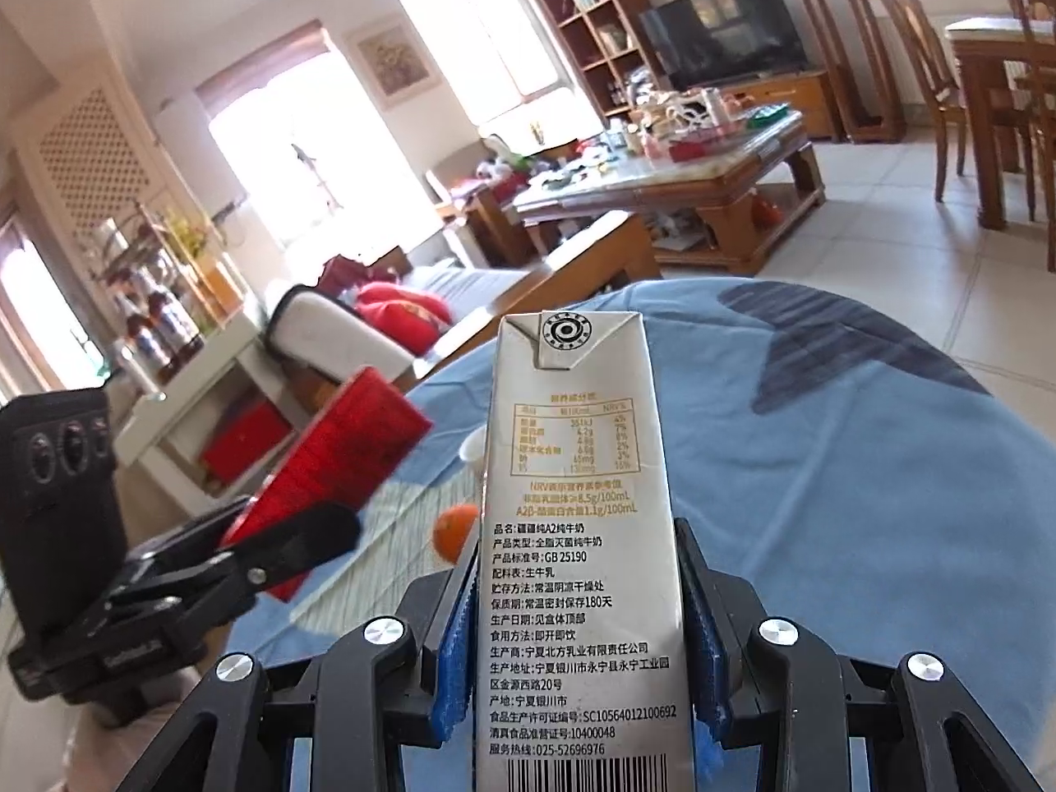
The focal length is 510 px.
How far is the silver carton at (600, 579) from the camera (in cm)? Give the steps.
Real size: about 3.9 cm
Edge pixels: (478, 581), (681, 578)
Size in the image = sqrt((681 - 478)^2 + (581 - 578)^2) = 203 px
Depth = focal length * real size / size in the image = 510 * 3.9 / 203 = 9.8 cm
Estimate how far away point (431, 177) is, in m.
3.39
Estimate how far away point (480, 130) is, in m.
3.55
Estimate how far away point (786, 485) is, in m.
0.24
